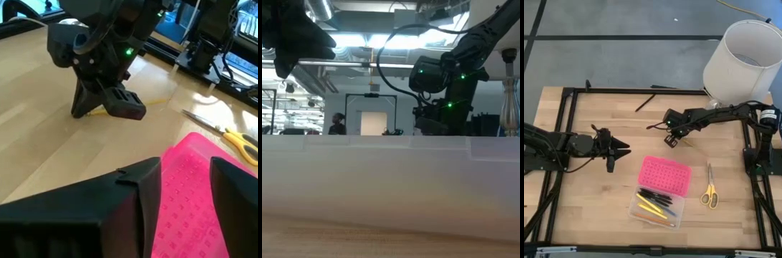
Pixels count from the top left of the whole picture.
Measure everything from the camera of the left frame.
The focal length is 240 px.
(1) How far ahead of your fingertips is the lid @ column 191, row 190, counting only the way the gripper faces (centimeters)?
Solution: 19.8 cm
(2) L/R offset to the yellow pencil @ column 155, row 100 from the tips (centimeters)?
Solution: left by 1.2 cm
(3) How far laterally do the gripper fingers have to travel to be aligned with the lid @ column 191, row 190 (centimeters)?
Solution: right by 4.0 cm
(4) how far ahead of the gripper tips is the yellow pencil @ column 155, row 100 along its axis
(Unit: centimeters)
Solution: 38.6 cm
